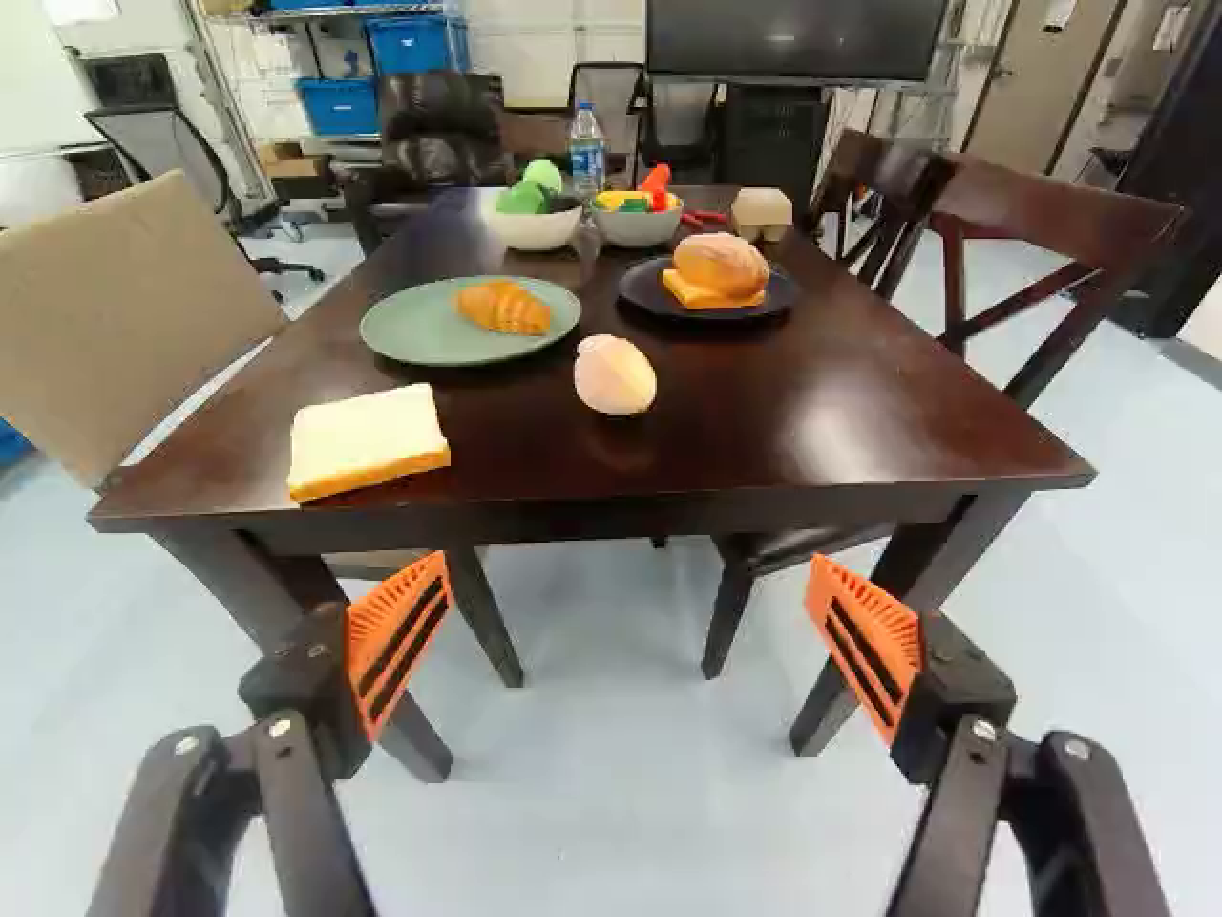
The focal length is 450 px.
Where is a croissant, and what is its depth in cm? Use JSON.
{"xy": [503, 306], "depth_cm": 51.9}
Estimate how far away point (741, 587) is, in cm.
70.3
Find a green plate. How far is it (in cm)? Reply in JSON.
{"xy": [417, 325], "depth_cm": 54.6}
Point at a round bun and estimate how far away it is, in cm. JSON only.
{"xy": [718, 262], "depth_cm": 55.5}
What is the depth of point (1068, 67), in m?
3.254
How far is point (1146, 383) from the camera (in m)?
1.905
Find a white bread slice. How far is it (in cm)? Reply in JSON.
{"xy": [363, 440], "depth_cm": 35.5}
